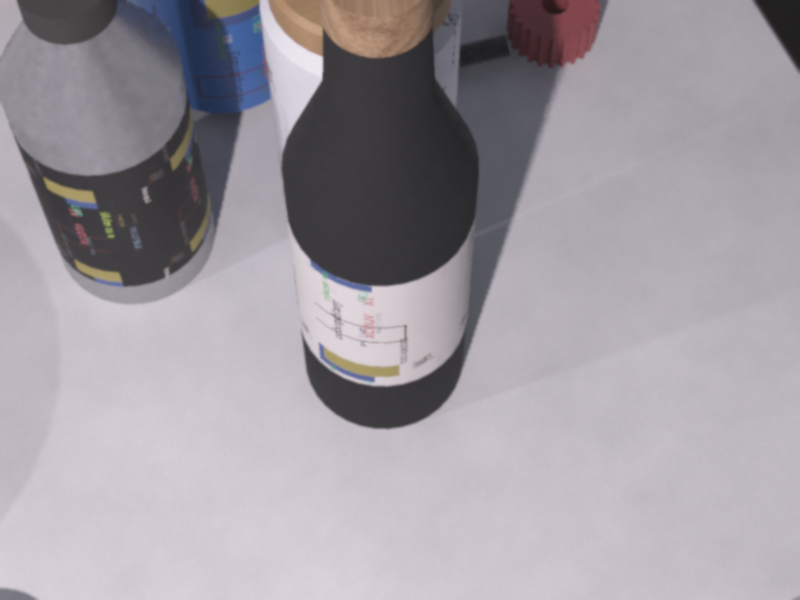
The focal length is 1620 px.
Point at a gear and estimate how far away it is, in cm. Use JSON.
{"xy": [552, 29], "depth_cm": 66.0}
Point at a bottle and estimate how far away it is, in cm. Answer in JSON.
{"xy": [109, 145], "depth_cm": 52.5}
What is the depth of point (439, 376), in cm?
57.7
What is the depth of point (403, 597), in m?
0.572
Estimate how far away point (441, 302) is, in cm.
52.3
